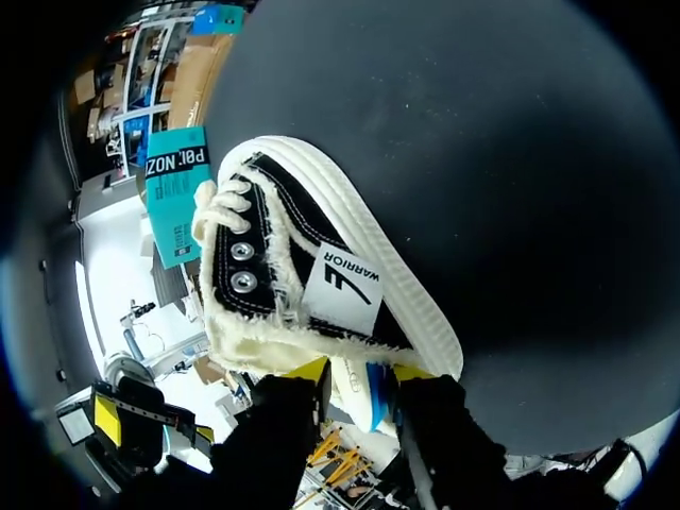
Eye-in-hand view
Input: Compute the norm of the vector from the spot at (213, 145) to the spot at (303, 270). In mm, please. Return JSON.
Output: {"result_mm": 432}
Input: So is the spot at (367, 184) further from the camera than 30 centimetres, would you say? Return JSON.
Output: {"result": false}
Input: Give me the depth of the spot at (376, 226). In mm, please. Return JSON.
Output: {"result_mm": 134}
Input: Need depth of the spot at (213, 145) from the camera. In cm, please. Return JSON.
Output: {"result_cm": 33.6}
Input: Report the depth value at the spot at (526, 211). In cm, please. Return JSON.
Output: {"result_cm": 8.0}
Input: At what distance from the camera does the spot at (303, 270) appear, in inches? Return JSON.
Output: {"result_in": 4.2}
